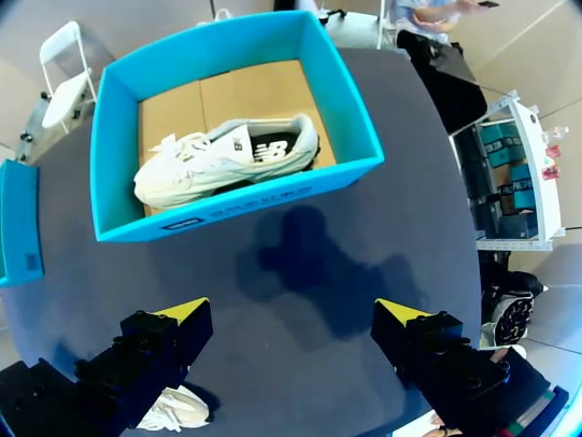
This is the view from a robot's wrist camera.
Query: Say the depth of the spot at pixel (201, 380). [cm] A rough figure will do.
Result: 33
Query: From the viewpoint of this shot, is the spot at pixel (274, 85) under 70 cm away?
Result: yes
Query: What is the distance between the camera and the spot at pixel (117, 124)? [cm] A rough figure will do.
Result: 28
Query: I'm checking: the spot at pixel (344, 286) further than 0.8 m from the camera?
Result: no
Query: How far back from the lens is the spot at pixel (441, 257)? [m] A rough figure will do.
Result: 0.40
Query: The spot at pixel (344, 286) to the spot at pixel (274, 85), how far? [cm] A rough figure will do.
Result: 40
